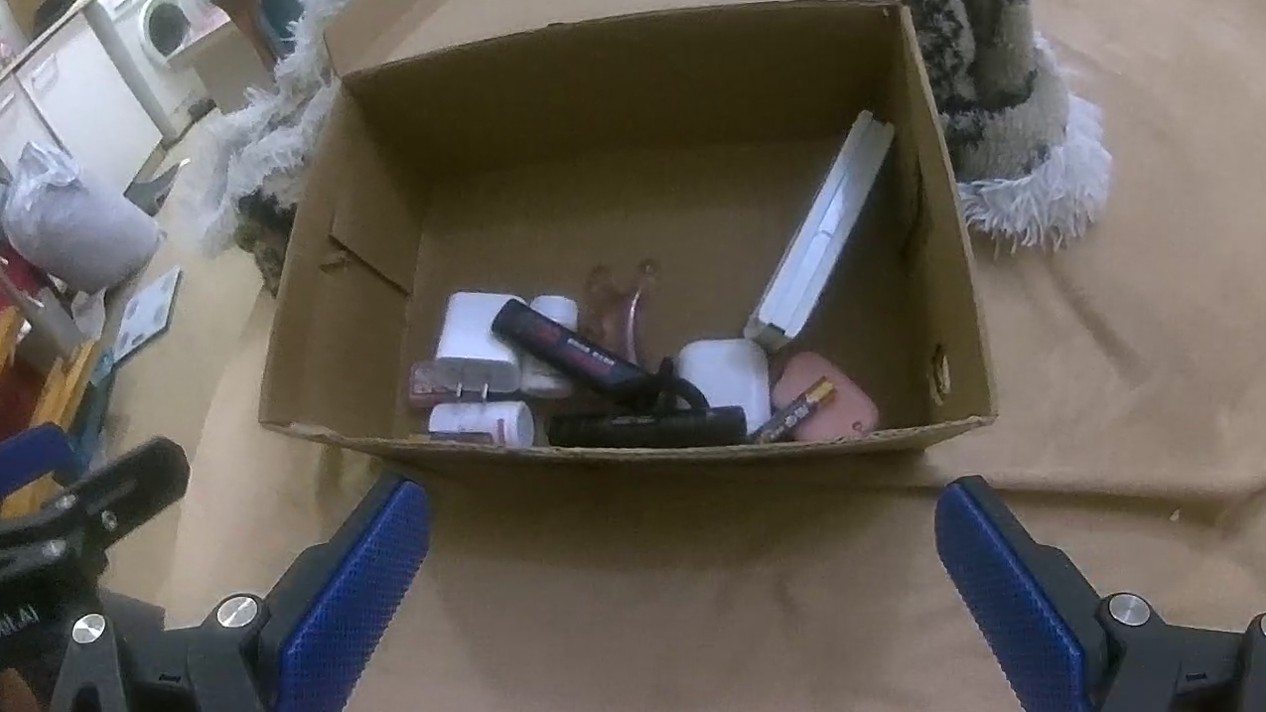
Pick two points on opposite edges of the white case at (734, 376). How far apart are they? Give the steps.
Actual span: about 4.6 cm
Opposite edges: (699, 339), (770, 413)
Apparent span = sqrt((770 - 699)^2 + (413 - 339)^2) = 103 px
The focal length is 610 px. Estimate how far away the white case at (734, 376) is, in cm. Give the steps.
Distance = focal length * actual span / apparent span = 610 * 4.6 / 103 = 27.2 cm
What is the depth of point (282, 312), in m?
0.225
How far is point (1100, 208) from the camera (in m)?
0.293
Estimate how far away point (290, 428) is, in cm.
20.5
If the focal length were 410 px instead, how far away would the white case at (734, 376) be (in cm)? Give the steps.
Distance = focal length * actual span / apparent span = 410 * 4.6 / 103 = 18.3 cm
